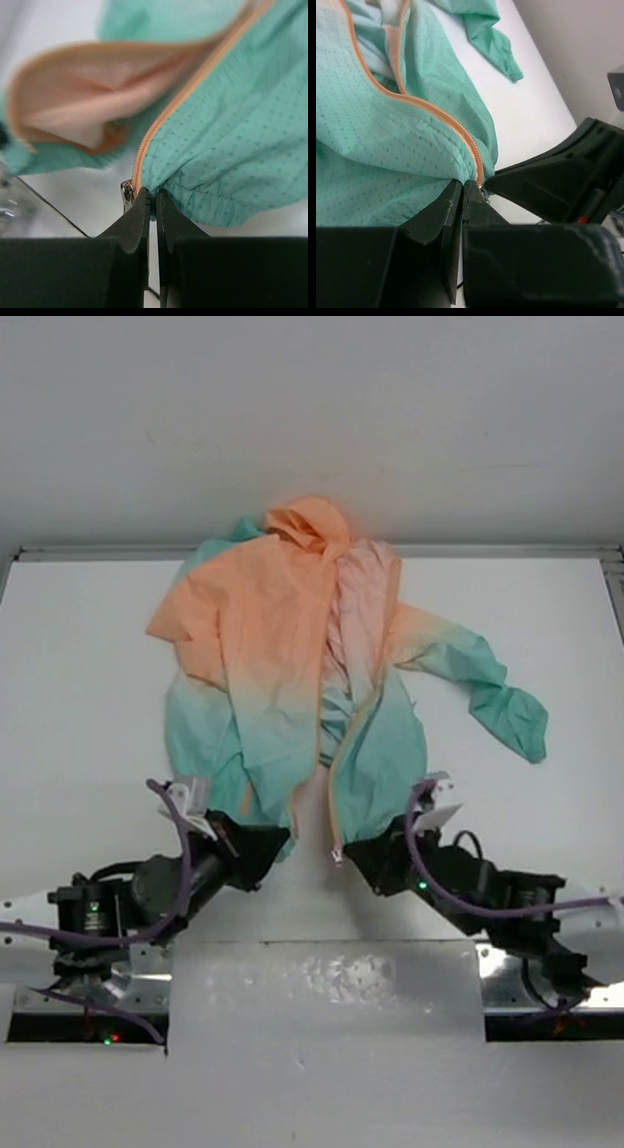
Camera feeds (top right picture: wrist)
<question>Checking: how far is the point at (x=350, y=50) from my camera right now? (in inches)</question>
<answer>Approximately 10.9 in.</answer>
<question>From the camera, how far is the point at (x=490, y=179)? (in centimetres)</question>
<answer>Approximately 22.7 cm.</answer>
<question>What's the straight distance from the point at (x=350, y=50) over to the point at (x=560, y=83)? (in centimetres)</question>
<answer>Approximately 63.2 cm.</answer>
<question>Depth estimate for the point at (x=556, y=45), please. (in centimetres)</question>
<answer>Approximately 73.6 cm.</answer>
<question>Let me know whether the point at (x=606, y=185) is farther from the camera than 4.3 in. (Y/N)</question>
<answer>Y.</answer>
